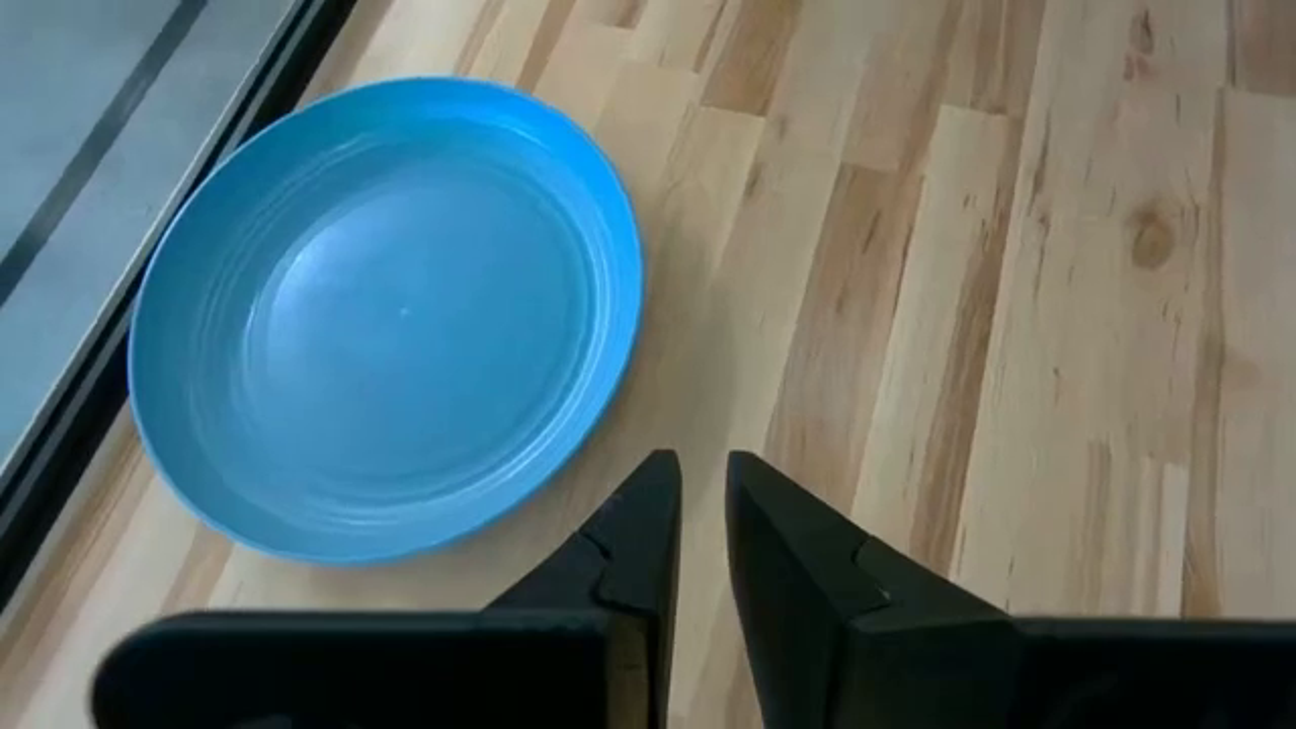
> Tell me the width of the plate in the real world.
About 0.246 m.
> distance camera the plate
That's 0.329 m.
